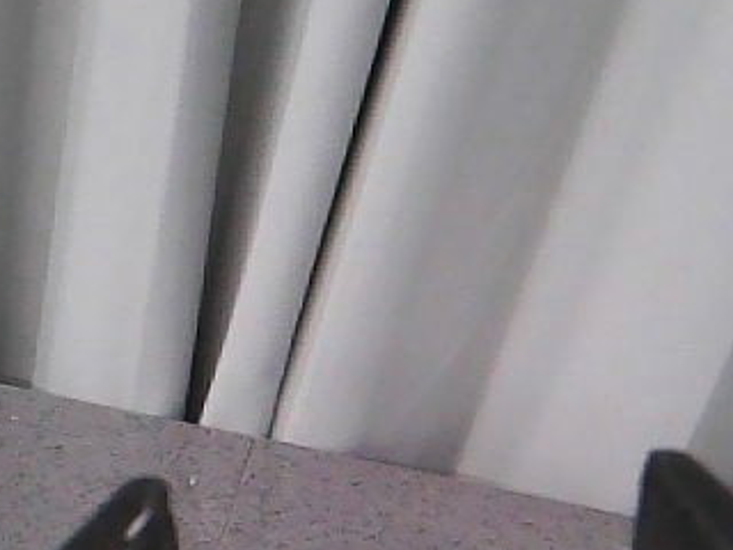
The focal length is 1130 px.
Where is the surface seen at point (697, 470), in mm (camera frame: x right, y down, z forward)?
(32, 19, 110)

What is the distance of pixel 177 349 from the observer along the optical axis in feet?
2.136

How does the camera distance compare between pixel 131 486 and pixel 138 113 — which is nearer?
pixel 131 486

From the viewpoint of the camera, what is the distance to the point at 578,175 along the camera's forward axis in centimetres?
62.1

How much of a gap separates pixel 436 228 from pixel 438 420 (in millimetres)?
145

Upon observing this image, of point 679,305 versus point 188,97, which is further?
point 679,305

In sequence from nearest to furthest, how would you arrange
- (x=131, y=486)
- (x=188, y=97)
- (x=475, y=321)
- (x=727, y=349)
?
(x=131, y=486) < (x=188, y=97) < (x=727, y=349) < (x=475, y=321)

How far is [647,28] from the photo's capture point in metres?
0.576

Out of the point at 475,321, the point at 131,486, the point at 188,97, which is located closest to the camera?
the point at 131,486

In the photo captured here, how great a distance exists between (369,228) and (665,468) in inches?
19.09

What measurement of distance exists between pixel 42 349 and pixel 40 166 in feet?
0.373

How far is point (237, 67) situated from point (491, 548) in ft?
0.964

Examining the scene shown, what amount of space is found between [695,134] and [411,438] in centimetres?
25.1

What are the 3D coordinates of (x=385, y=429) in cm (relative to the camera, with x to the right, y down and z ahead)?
(1.2, 9.2, 67.8)

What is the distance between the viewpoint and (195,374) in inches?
26.51

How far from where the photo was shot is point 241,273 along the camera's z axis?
0.629 meters

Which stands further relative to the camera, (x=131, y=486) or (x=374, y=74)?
(x=374, y=74)

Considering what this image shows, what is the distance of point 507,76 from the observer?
1.879 ft

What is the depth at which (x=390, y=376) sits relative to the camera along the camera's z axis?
2.146 feet

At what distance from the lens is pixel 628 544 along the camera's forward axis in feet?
2.122

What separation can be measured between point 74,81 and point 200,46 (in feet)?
0.279

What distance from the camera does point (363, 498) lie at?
638 mm

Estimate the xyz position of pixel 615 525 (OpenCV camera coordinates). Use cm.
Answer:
(14.5, 14.6, 65.9)
